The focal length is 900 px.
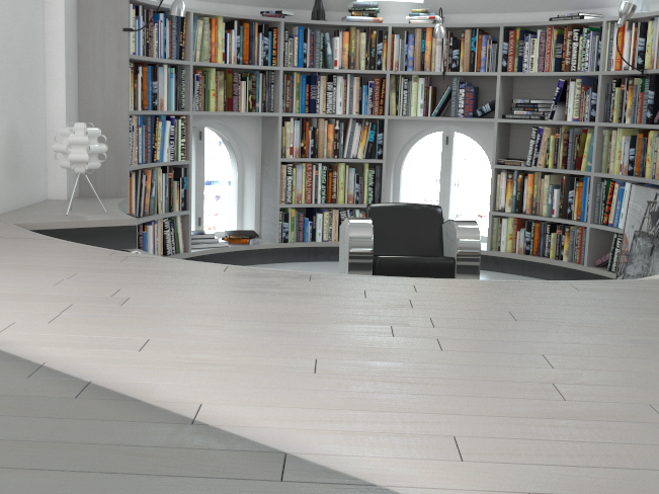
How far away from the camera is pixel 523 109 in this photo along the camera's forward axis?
741 centimetres

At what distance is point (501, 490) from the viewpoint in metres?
1.59

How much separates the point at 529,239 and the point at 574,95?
1.21 m

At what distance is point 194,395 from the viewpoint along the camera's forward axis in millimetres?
2028

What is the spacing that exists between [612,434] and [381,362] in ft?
2.13

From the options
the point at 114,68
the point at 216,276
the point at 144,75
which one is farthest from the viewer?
the point at 144,75

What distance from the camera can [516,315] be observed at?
9.68ft

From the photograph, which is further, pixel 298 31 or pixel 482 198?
pixel 482 198

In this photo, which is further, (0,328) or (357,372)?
(0,328)

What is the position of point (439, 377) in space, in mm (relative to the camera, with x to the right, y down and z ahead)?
(273, 323, 2239)

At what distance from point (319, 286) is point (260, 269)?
39 centimetres

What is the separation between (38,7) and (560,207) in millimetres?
4210

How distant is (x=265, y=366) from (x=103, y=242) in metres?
2.92

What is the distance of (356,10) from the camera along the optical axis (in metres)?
7.64

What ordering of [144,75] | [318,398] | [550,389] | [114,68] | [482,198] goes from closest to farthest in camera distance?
1. [318,398]
2. [550,389]
3. [114,68]
4. [144,75]
5. [482,198]

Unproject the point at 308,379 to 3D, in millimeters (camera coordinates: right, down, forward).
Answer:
(-52, 321, 2183)

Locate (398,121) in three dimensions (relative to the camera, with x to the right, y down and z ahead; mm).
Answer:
(615, -1121, 8079)

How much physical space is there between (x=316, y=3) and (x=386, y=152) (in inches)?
54.6

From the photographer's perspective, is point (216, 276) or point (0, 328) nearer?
point (0, 328)

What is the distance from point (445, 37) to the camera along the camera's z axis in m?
7.58

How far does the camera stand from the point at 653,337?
2719mm

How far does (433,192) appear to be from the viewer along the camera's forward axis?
1264 inches

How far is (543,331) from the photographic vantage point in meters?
2.75
